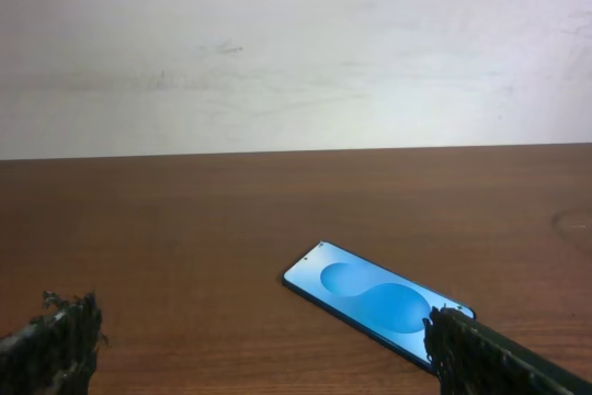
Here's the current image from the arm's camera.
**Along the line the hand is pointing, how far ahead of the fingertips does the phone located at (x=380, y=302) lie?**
I'd say 6.8 in.

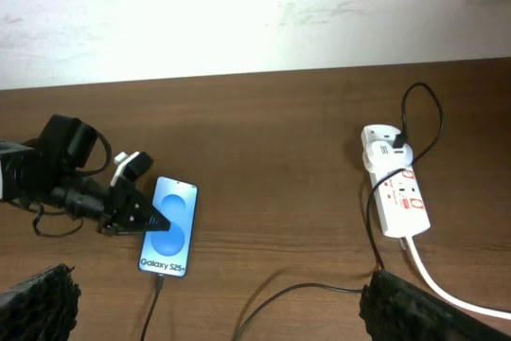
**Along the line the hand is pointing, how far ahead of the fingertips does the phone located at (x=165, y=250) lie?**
I'd say 12.2 in.

